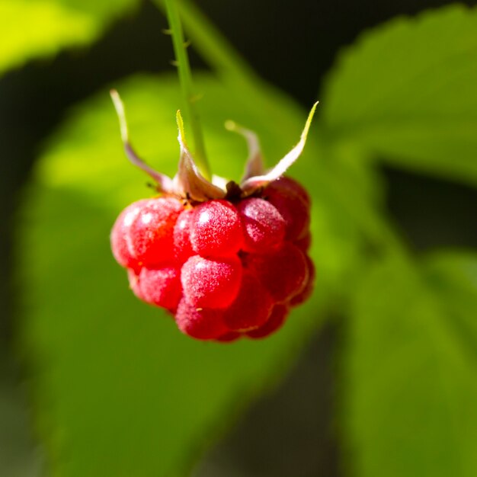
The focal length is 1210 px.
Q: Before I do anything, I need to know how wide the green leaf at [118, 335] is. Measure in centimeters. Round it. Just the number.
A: 4
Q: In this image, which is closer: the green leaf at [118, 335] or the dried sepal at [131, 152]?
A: dried sepal
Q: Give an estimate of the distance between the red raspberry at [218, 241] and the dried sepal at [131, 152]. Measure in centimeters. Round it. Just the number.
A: 1
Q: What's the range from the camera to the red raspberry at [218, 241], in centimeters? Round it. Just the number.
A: 8
